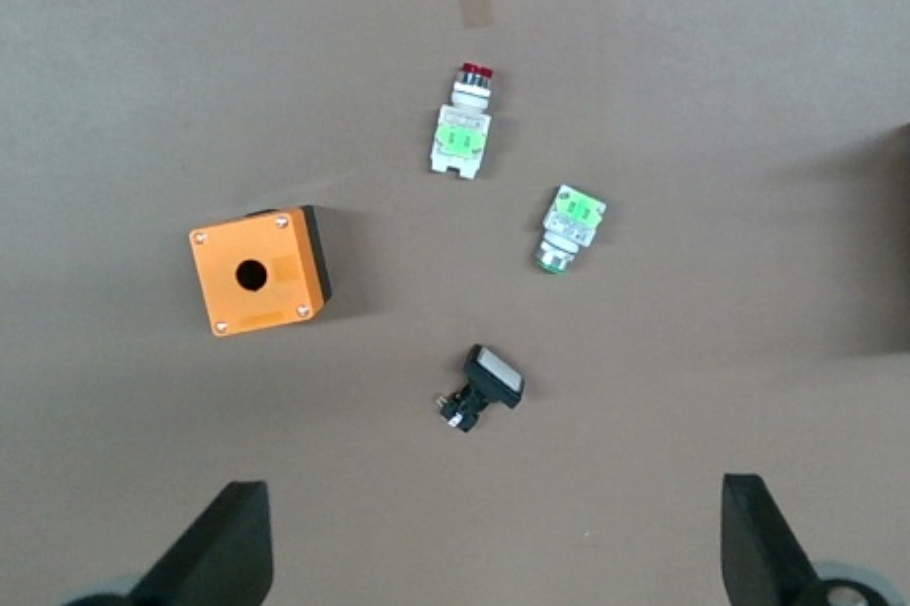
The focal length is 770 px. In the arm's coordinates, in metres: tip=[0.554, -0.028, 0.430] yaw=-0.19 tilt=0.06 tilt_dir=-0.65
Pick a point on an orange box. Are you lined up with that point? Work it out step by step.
Orange box: at (259, 261)
Where the gripper would land: (506, 222)
Error right in the picture ≈ -0.172 m
Error up in the picture ≈ -0.015 m
Picture right, in the arm's axes = (cos(yaw), sin(yaw)) = (cos(-0.19), sin(-0.19)) = (0.982, -0.189)
Picture up, in the arm's axes = (-sin(yaw), cos(yaw)) = (0.189, 0.982)
Move = error right × picture right + error up × picture up = -0.172 × (0.982, -0.189) + (-0.015) × (0.189, 0.982) = (-0.172, 0.018) m
New position = tip + move = (0.554, -0.028) + (-0.172, 0.018) = (0.382, -0.010) m
Length of the move = √((-0.172)² + 0.018²) = 0.173 m
Lined up (within 0.02 m)? 0.173 ≥ 0.02, so no
